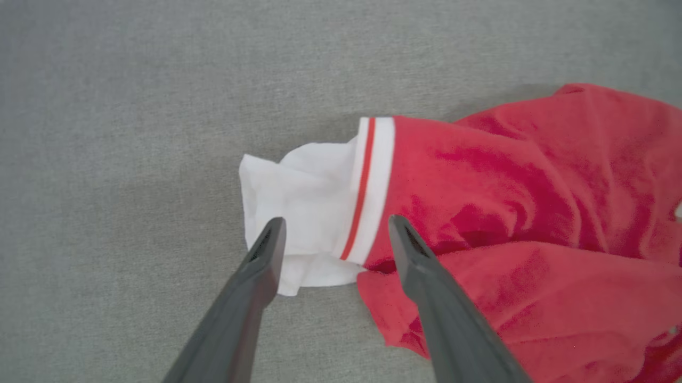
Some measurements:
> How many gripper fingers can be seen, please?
Two gripper fingers.
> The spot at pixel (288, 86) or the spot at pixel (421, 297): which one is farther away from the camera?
spot at pixel (288, 86)
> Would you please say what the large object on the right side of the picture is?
It is a crumpled red piece of cloth that looks like a garment.
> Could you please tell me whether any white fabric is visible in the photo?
Yes, there is some white fabric in view.
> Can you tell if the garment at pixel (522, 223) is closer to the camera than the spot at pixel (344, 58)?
Yes
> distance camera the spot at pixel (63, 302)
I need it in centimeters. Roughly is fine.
17
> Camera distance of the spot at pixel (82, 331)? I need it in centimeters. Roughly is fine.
17
